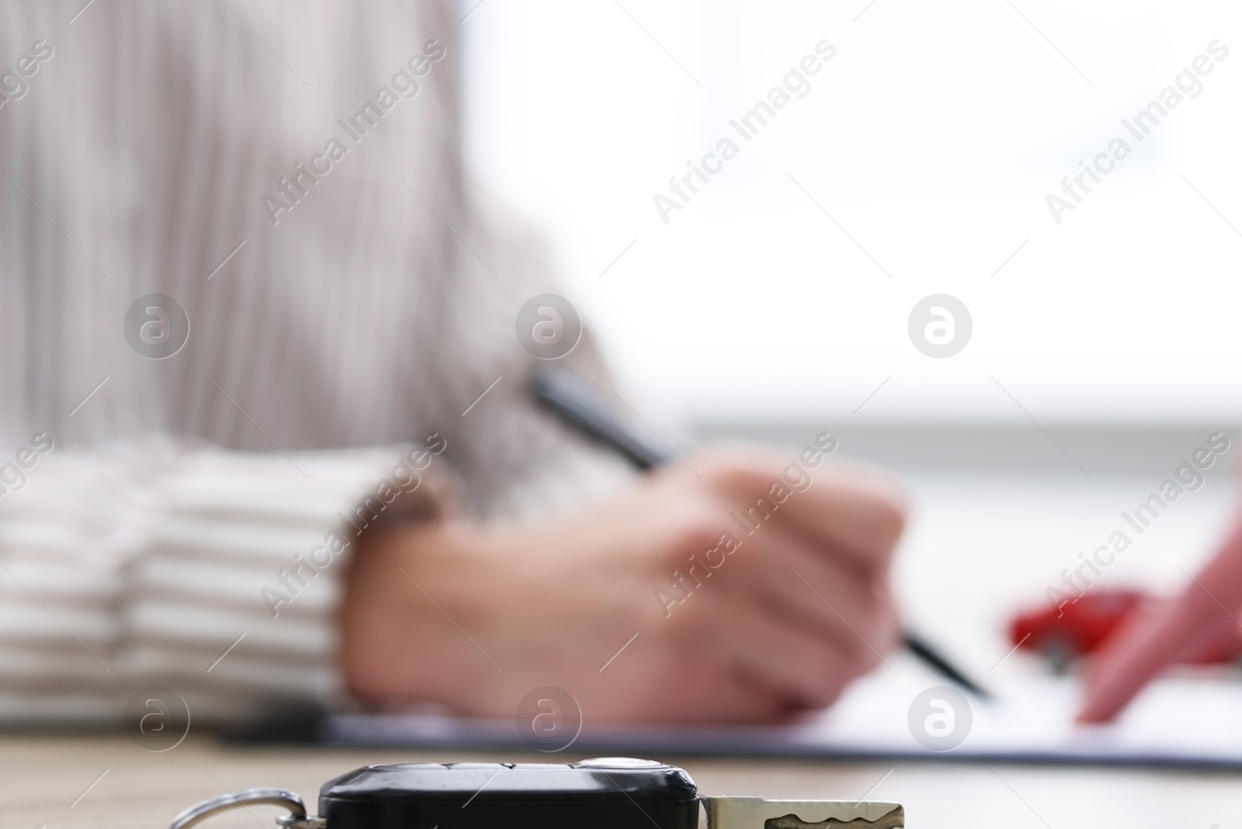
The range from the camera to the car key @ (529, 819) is 32.9 cm.
